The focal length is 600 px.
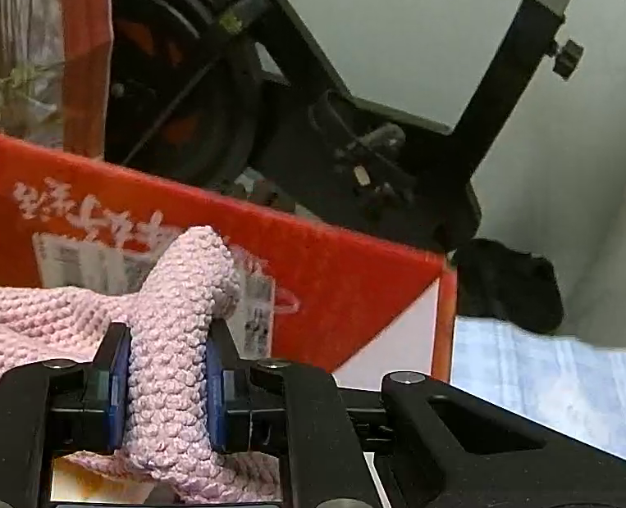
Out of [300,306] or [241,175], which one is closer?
[300,306]

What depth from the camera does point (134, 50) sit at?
3.201ft

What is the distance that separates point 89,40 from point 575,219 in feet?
3.043

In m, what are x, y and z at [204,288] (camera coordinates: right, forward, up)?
(-0.023, 0.131, -0.008)

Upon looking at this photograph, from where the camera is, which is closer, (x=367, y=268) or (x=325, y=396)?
(x=325, y=396)

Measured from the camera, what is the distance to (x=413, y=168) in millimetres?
889

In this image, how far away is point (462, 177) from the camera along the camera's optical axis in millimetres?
867

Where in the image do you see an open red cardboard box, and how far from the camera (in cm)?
(64, 210), 27.3 cm

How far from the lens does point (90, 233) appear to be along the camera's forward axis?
0.907ft

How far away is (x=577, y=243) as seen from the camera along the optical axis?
3.719ft

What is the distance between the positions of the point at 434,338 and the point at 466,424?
5.56 inches

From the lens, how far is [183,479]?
0.349 feet

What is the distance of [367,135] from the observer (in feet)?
2.404

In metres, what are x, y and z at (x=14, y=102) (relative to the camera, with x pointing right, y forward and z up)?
(-0.415, 0.770, 0.212)

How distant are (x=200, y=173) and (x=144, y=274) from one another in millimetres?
818

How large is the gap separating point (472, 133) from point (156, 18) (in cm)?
53.3

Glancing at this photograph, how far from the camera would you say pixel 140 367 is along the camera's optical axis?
0.375ft
